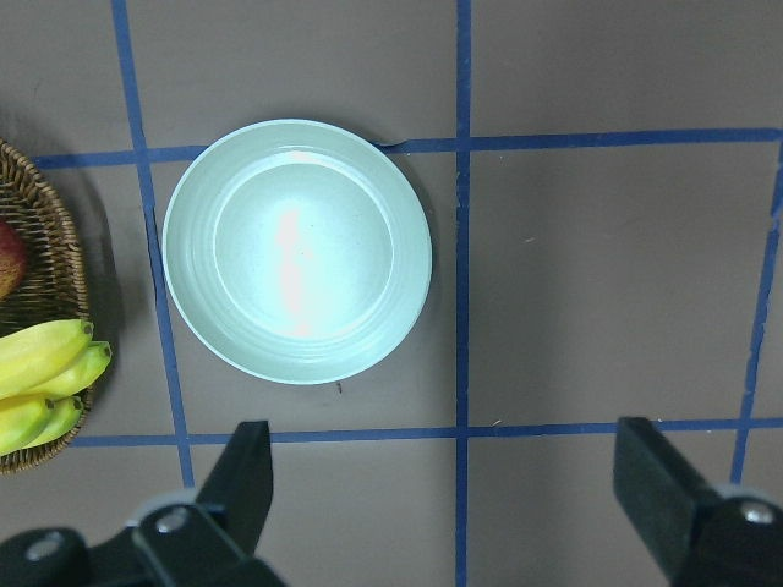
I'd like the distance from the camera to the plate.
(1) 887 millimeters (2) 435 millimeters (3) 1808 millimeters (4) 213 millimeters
(2)

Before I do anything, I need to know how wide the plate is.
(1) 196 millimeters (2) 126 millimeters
(1)

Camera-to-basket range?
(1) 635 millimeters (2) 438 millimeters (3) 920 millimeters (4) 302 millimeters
(2)

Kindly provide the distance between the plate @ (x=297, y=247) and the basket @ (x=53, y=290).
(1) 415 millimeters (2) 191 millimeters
(2)

